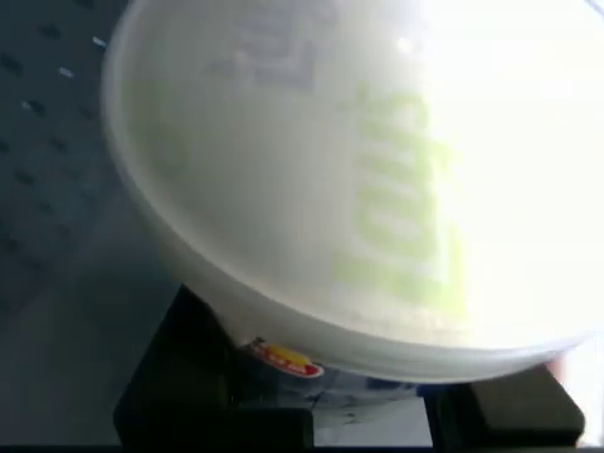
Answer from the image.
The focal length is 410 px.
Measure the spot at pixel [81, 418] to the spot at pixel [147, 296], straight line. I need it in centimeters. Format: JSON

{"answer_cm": 6.9}

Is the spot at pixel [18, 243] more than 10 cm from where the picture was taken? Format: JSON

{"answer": true}

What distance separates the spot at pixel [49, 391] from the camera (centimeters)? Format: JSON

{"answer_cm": 20.8}

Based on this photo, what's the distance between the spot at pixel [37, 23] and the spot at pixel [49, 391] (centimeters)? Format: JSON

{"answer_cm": 18.2}

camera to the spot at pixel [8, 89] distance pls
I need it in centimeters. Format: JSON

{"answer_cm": 18.8}

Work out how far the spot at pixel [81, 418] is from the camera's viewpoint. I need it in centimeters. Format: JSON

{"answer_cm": 20.4}

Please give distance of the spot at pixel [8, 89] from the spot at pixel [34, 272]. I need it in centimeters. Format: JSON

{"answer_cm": 10.3}

